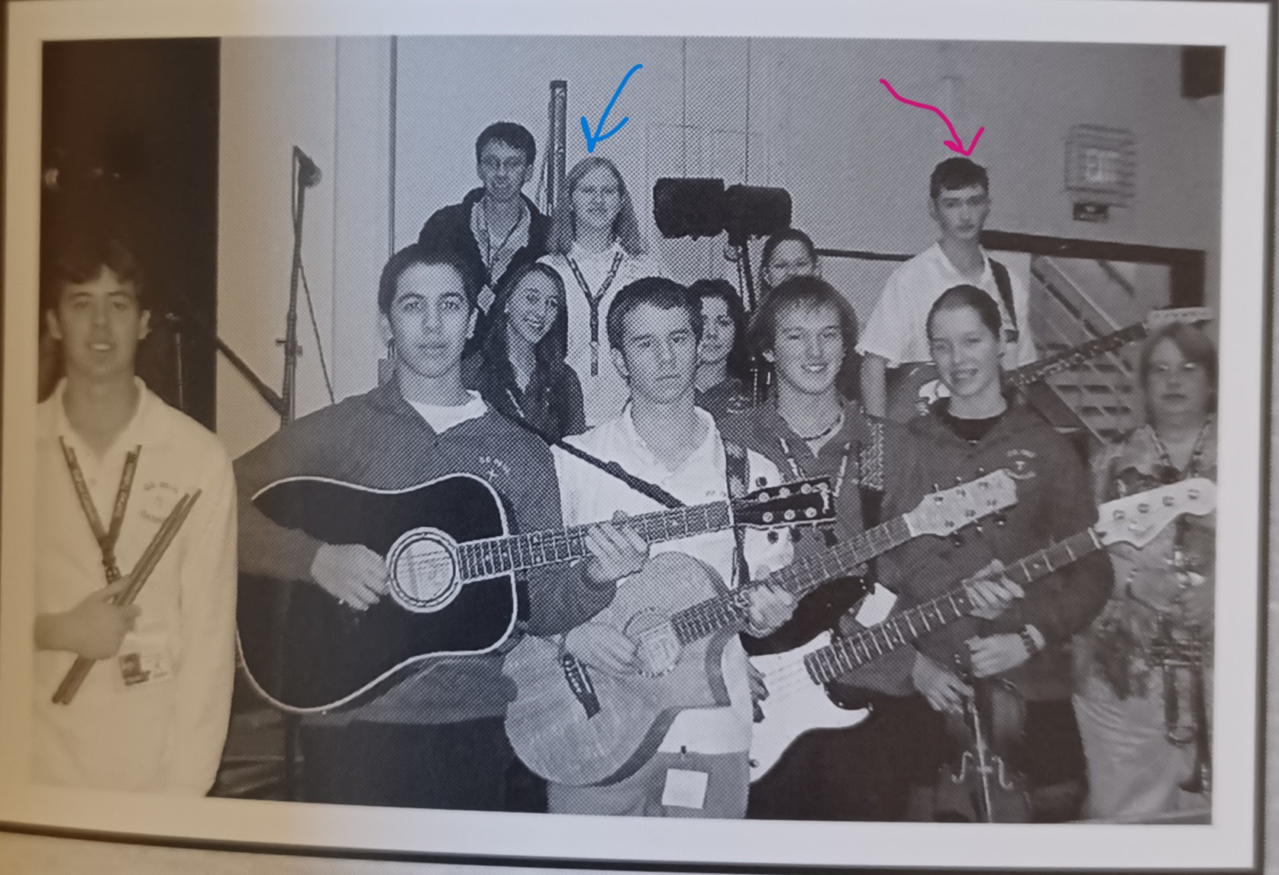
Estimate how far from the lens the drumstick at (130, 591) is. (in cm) Roughly 169 centimetres
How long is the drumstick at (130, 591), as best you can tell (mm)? Roughly 395 millimetres
